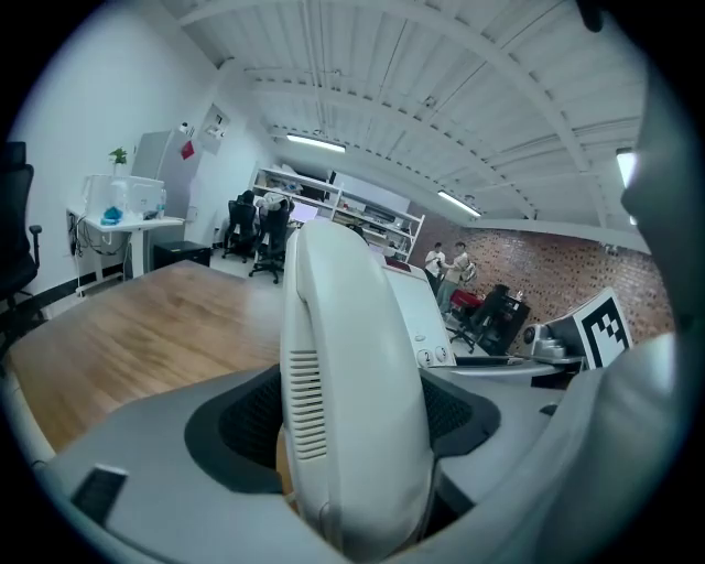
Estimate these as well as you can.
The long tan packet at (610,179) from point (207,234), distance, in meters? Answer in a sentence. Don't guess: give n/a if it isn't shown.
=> n/a
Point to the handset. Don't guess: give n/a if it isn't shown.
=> (350,387)
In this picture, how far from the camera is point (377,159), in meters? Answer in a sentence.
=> Measured from the camera, point (377,159) is 3.2 m away.
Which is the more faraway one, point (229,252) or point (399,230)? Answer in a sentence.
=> Between point (229,252) and point (399,230), the greater distance from the camera belongs to point (399,230).
